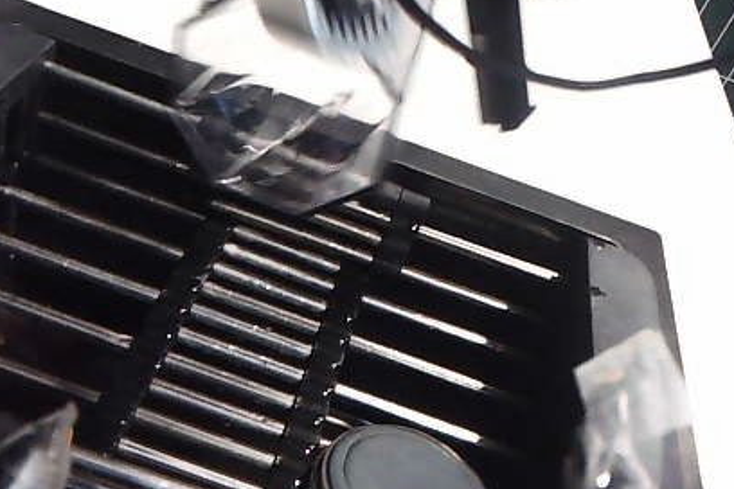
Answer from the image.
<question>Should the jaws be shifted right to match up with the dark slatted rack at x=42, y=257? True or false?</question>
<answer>False</answer>
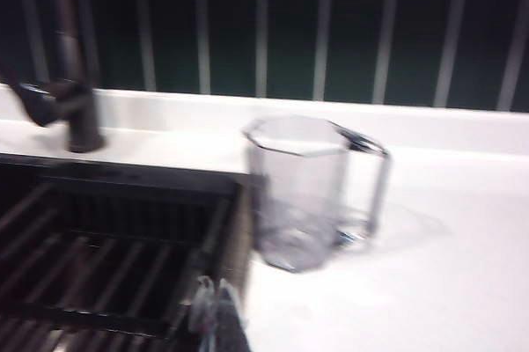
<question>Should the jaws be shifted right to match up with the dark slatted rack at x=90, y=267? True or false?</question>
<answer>False</answer>
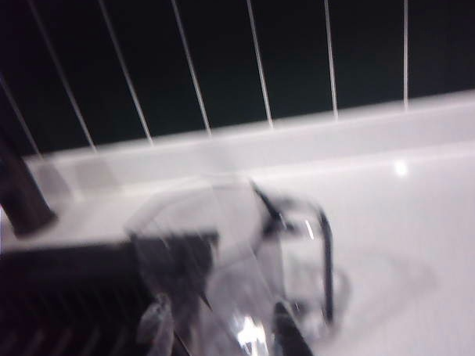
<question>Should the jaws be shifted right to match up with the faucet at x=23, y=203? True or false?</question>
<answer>False</answer>
